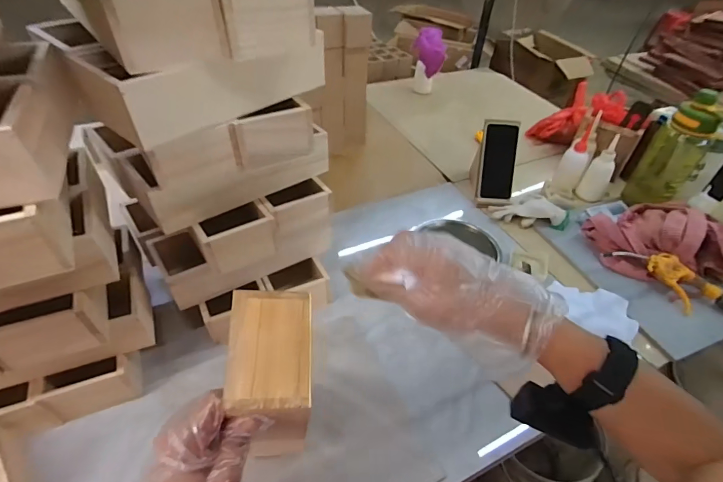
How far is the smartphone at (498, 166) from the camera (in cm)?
90.4
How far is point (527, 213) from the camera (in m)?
0.879
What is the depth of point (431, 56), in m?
1.219
